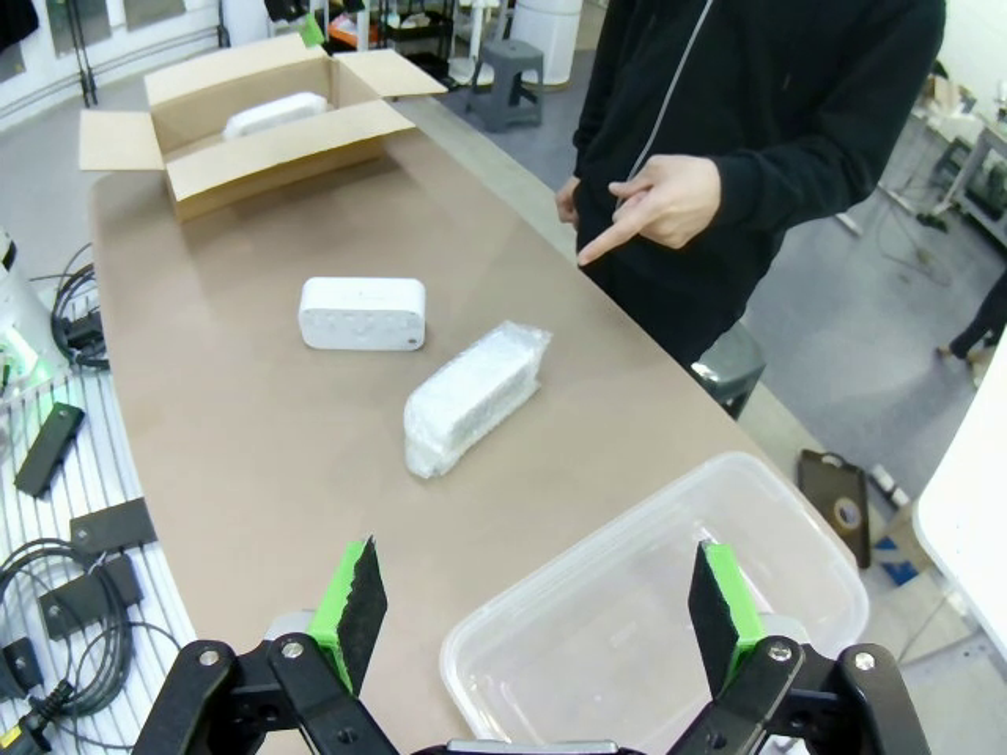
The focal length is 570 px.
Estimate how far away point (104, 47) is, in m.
2.710
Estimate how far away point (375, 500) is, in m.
0.524
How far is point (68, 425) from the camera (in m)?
0.656
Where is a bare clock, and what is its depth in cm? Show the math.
Location: (364, 315)
Edges: (298, 313), (425, 313)
Apparent span = 425 - 298 = 127 px
Physical span ≈ 13.6 cm
Depth = focal length * physical span / apparent span = 570 * 13.6 / 127 = 61.0 cm
